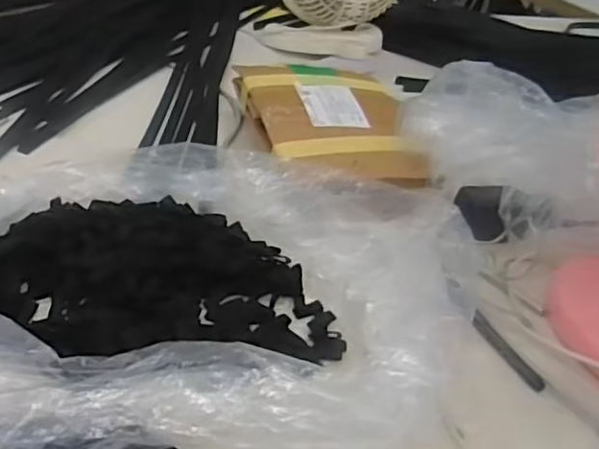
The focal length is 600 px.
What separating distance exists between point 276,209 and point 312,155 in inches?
4.17

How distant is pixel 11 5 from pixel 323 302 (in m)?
0.776

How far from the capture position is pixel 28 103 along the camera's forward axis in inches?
27.71

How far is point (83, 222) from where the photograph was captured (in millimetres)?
500

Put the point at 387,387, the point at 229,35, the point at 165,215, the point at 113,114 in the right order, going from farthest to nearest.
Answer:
1. the point at 229,35
2. the point at 113,114
3. the point at 165,215
4. the point at 387,387

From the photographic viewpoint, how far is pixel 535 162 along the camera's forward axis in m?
0.687

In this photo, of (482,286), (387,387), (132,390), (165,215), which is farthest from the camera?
(482,286)

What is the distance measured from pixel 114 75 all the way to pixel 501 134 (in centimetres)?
50.7

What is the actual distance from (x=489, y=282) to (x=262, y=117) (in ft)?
0.932

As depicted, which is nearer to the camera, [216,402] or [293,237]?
[216,402]

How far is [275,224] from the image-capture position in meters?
0.576

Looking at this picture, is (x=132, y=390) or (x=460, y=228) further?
(x=460, y=228)

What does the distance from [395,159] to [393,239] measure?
5.92 inches

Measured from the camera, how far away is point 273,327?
50.7 centimetres

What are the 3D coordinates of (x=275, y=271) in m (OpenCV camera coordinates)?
(-0.024, 0.040, 0.545)

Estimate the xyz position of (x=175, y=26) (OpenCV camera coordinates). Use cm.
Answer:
(-21.4, -34.2, 99.4)

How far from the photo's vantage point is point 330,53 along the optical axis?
1020mm

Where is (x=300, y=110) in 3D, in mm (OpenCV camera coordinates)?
(-1, -131, 692)

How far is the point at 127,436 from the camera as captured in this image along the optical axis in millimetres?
363

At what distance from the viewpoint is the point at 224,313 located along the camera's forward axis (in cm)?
50.3

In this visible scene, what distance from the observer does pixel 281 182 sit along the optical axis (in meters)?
0.565

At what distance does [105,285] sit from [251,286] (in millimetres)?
126
